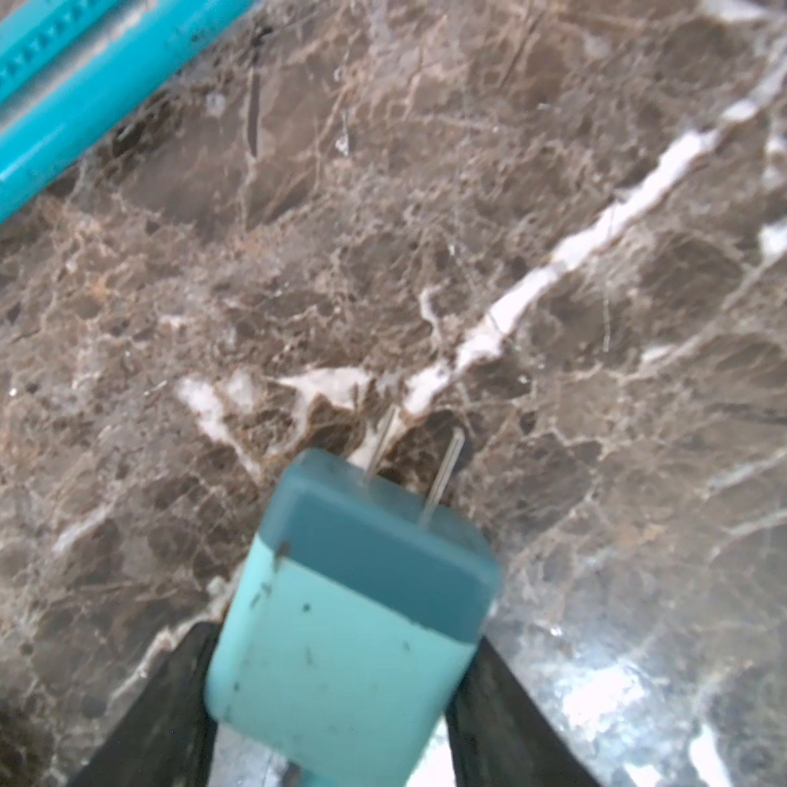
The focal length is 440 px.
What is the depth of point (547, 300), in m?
0.09
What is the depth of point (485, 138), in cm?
9.4
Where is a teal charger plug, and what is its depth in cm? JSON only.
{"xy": [366, 594], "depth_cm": 7.3}
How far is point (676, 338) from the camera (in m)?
0.09
